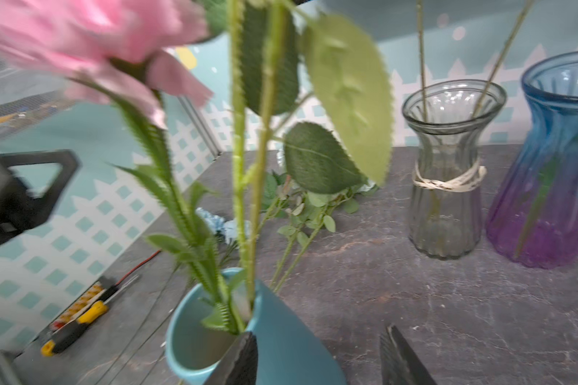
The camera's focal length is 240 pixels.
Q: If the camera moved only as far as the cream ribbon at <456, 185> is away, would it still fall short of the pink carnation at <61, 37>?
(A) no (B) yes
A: A
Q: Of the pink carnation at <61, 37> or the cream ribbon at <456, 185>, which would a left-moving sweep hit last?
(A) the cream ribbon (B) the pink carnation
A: B
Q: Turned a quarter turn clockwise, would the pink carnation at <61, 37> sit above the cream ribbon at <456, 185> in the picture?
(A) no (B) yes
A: B
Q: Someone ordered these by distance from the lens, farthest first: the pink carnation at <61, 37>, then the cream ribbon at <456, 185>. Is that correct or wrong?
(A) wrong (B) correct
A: A
